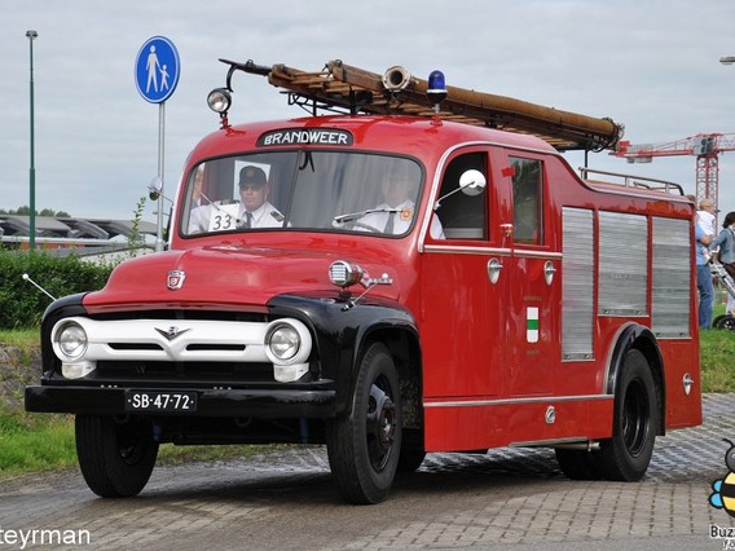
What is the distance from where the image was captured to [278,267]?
1007cm

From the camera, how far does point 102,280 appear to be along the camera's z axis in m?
18.3

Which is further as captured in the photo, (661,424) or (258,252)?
(661,424)

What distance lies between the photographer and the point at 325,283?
10.1 meters

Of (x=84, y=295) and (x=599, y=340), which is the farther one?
(x=599, y=340)

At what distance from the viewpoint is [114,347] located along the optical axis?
989cm

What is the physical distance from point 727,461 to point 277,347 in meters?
2.51

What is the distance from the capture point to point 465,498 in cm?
1075

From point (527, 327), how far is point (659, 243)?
2.60 m

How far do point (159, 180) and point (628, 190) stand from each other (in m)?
3.99

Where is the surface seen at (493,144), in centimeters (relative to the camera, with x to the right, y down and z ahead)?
(86, -90, 1181)

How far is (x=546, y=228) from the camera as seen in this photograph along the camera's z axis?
1230 centimetres

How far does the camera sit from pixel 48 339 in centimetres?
1012

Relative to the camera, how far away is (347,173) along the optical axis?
11187 millimetres

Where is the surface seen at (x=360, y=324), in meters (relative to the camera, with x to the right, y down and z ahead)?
(-0.04, 0.27, 9.71)

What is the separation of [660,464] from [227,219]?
194 inches

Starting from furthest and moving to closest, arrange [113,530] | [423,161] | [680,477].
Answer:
[680,477] → [423,161] → [113,530]

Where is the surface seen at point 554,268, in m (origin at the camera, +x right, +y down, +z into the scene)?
(1.33, -0.05, 12.34)

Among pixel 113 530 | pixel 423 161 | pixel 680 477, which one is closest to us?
pixel 113 530

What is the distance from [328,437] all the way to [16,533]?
180 cm

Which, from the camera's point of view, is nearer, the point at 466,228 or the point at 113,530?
the point at 113,530

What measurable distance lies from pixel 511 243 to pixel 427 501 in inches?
82.0

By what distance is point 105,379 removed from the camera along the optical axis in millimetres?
9905
